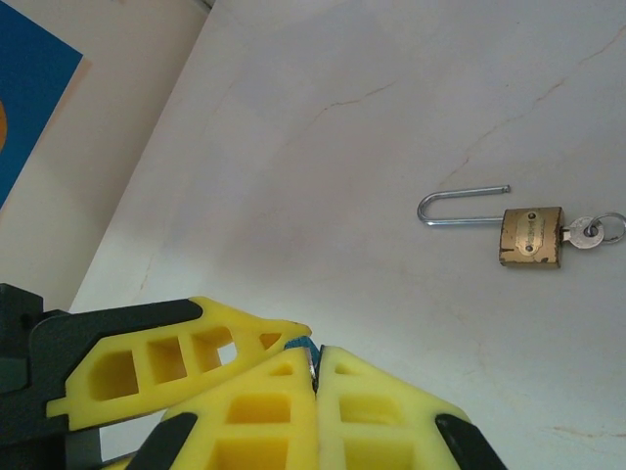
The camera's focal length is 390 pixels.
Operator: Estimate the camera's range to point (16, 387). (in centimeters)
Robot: 8.2 cm
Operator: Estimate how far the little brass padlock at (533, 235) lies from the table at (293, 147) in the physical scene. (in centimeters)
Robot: 23.2 cm
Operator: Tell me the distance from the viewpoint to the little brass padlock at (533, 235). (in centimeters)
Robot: 18.5 cm
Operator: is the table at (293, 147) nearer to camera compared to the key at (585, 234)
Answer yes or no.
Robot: No
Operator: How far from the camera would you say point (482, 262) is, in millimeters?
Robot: 208 mm
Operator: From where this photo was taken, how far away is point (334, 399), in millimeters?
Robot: 69 mm
